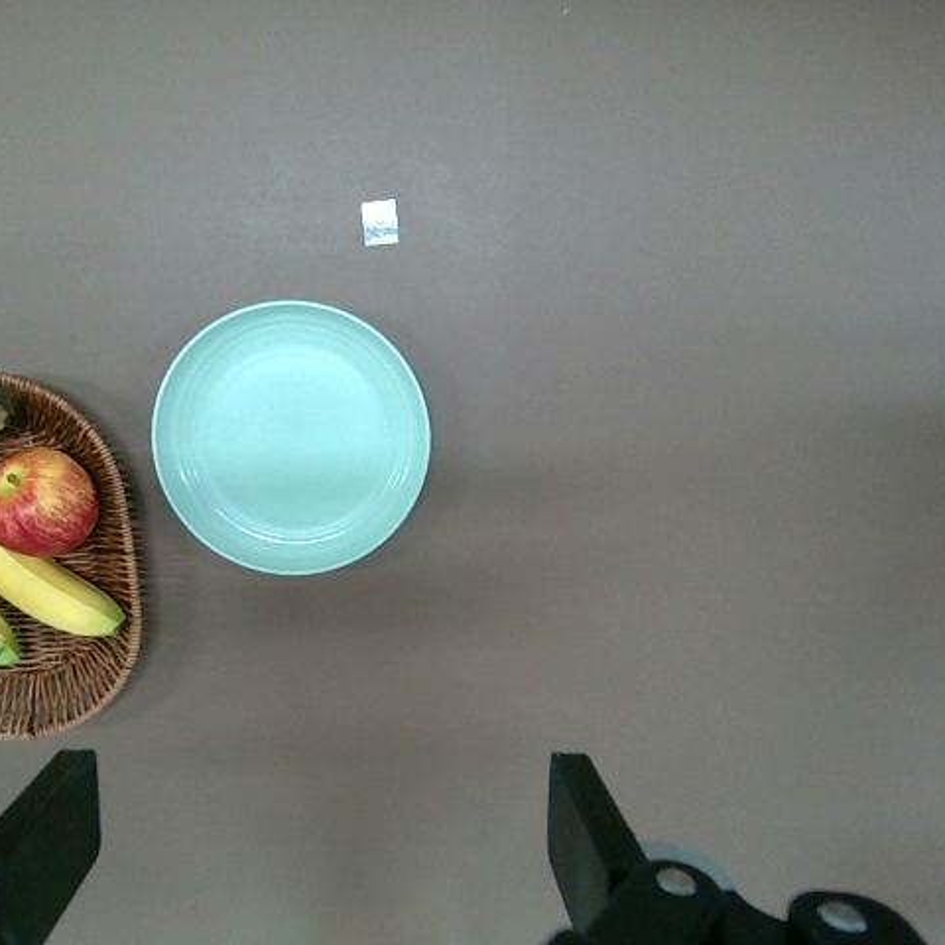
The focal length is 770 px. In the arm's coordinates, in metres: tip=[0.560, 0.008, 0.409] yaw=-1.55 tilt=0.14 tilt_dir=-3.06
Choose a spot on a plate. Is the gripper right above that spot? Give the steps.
Plate: pixel (182, 424)
Where the gripper would land: (354, 437)
Error right in the picture ≈ -0.125 m
Error up in the picture ≈ 0.014 m
Picture right, in the arm's axes = (cos(yaw), sin(yaw)) = (cos(-1.55), sin(-1.55)) = (0.021, -1.000)
Picture up, in the arm's axes = (-sin(yaw), cos(yaw)) = (1.000, 0.021)
Move = error right · picture right + error up · picture up = -0.125 · (0.021, -1.000) + 0.014 · (1.000, 0.021) = (0.011, 0.125) m
Goal = tip + move = (0.560, 0.008) + (0.011, 0.125) = (0.571, 0.133) m
Length of the move = √(0.011² + 0.125²) = 0.125 m
Lined up (within 0.02 m)? 0.125 ≥ 0.02, so no
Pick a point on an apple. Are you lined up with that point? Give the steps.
Apple: pixel (36, 501)
Where the gripper would land: (354, 437)
Error right in the picture ≈ -0.209 m
Error up in the picture ≈ -0.026 m
Picture right, in the arm's axes = (cos(yaw), sin(yaw)) = (cos(-1.55), sin(-1.55)) = (0.021, -1.000)
Picture up, in the arm's axes = (-sin(yaw), cos(yaw)) = (1.000, 0.021)
Move = error right · picture right + error up · picture up = -0.209 · (0.021, -1.000) + (-0.026) · (1.000, 0.021) = (-0.030, 0.208) m
Goal = tip + move = (0.560, 0.008) + (-0.030, 0.208) = (0.530, 0.216) m
Length of the move = √((-0.030)² + 0.208²) = 0.210 m
Lined up (within 0.02 m)? 0.210 ≥ 0.02, so no
